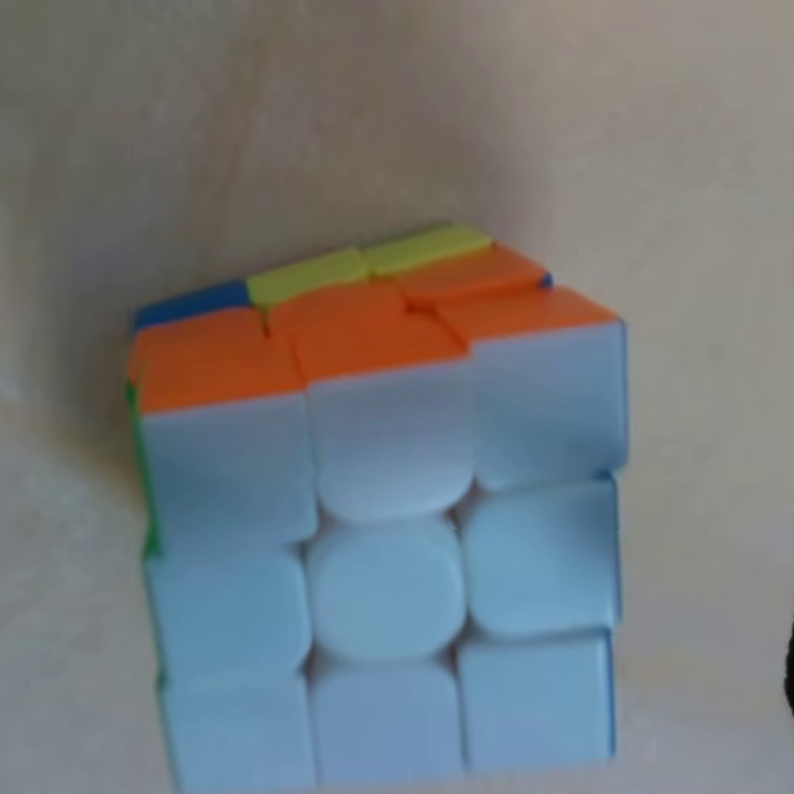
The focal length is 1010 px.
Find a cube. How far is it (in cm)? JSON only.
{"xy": [384, 548], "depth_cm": 11.0}
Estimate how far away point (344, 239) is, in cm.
16.2
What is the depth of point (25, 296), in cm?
16.0
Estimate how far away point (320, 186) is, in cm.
15.9
